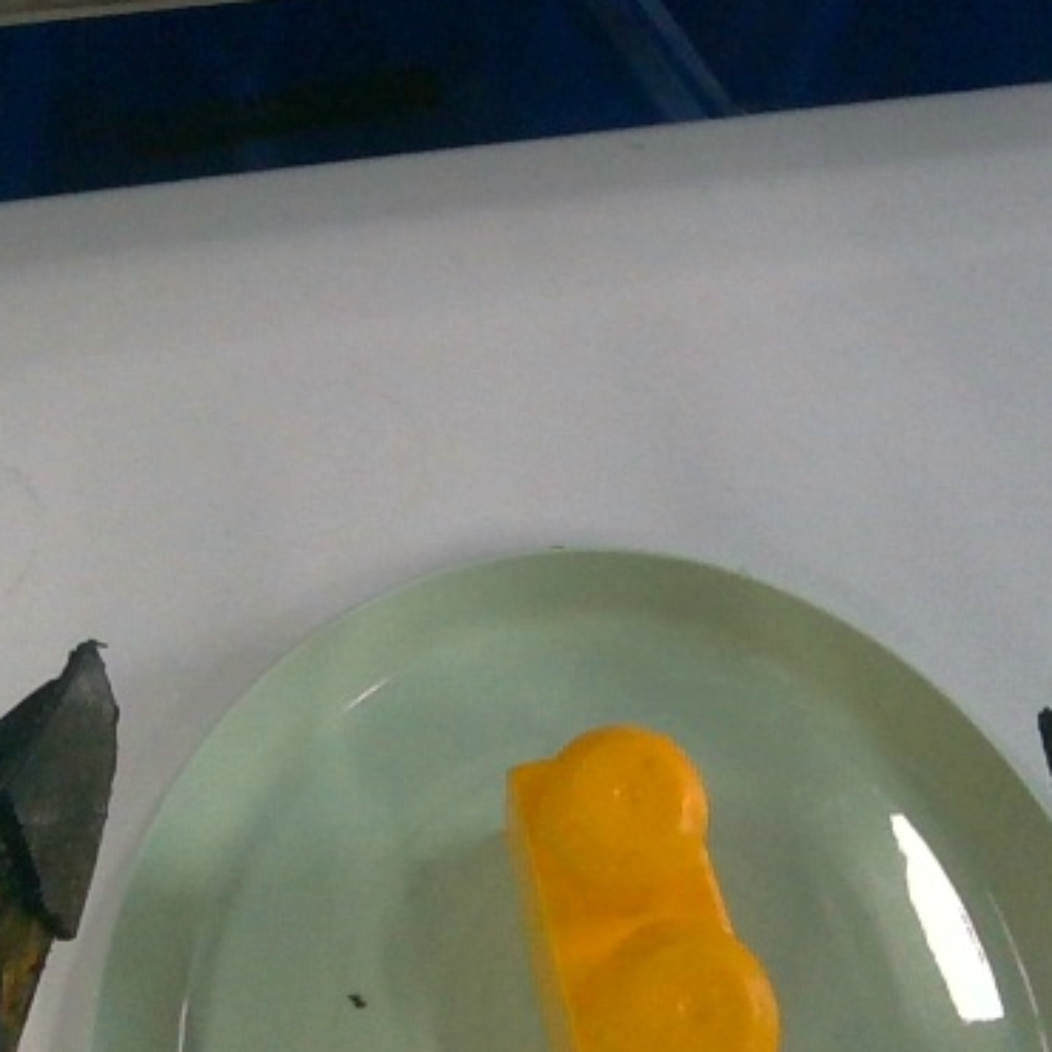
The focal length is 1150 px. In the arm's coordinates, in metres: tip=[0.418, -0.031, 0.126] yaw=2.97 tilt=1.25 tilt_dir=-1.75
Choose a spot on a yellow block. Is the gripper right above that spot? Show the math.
Yellow block: pixel (649, 965)
Going straight down, the gripper lands at: (541, 1014)
Offset right in the picture ≈ 0.016 m
Offset up in the picture ≈ 0.005 m
Picture right, in the arm's axes = (cos(yaw), sin(yaw)) = (cos(2.97), sin(2.97)) = (-0.985, 0.171)
Picture up, in the arm's axes = (-sin(yaw), cos(yaw)) = (-0.171, -0.985)
Move = offset right * picture right + offset up * picture up = 0.016 * (-0.985, 0.171) + 0.005 * (-0.171, -0.985) = (-0.017, -0.002) m
New position = tip + move = (0.418, -0.031) + (-0.017, -0.002) = (0.401, -0.033) m
Distance to move = sqrt((-0.017)^2 + (-0.002)^2) = 0.017 m
Lined up (within 0.02 m)? 0.017 < 0.02, so yes
